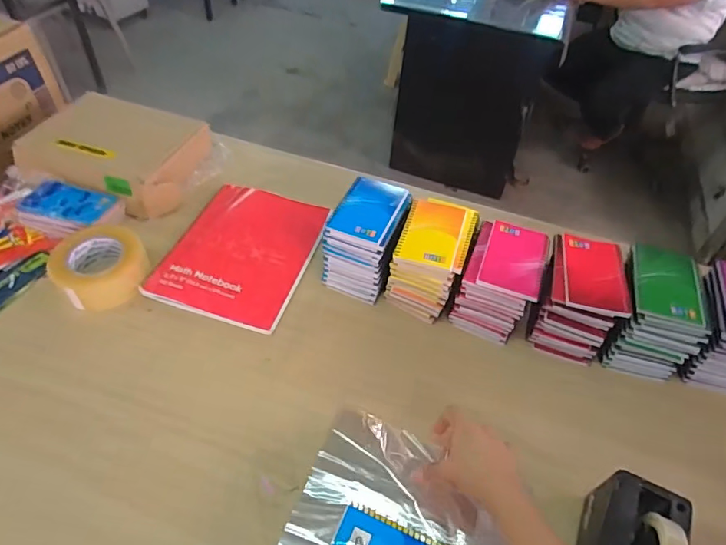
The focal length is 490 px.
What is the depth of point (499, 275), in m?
0.665
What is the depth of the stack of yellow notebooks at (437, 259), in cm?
73.3
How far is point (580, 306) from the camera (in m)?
0.658
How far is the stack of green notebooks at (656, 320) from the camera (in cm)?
68.9
